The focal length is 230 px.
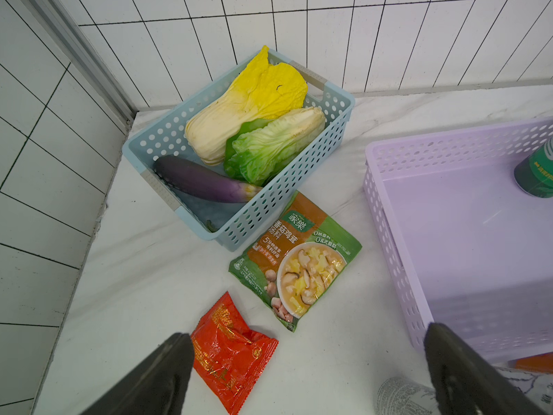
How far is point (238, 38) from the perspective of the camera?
41.5 centimetres

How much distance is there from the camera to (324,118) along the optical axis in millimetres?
364

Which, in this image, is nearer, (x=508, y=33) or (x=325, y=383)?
(x=325, y=383)

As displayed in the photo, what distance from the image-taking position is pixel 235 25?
40.0cm

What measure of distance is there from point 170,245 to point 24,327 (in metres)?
0.185

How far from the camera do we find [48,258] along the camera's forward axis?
0.356 meters

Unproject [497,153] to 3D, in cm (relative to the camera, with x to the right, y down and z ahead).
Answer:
(35.4, -8.1, 34.4)

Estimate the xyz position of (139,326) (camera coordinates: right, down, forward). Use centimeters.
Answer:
(-17.6, 14.5, 31.8)

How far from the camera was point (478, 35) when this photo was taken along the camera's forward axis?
1.312 ft

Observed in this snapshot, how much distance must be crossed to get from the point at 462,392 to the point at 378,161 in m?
0.307

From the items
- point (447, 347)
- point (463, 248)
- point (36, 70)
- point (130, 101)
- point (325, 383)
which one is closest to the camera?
point (447, 347)

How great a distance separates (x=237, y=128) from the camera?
1.194ft

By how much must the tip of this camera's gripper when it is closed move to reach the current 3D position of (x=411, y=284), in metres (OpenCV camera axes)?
(0.130, 0.023, 0.133)

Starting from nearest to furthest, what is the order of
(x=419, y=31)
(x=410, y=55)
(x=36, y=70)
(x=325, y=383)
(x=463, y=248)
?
1. (x=325, y=383)
2. (x=463, y=248)
3. (x=36, y=70)
4. (x=419, y=31)
5. (x=410, y=55)

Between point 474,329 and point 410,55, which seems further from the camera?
point 410,55

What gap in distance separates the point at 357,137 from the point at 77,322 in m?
0.496

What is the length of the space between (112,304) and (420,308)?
38.3 centimetres

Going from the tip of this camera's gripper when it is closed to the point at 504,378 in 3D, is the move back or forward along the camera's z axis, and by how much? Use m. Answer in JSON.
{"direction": "back", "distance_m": 0.035}

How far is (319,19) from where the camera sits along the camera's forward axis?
15.32 inches

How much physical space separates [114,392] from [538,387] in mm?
253

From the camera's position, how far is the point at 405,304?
271 millimetres

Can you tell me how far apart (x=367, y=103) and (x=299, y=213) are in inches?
10.63

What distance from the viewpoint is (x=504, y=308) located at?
276 millimetres

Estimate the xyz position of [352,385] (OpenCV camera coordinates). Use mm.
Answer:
(89, 194, 264)

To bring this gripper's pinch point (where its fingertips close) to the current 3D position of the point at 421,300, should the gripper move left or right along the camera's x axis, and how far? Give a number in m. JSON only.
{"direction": "right", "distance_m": 0.136}

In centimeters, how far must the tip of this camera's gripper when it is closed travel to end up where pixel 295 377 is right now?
22.7

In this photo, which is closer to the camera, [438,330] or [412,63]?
[438,330]
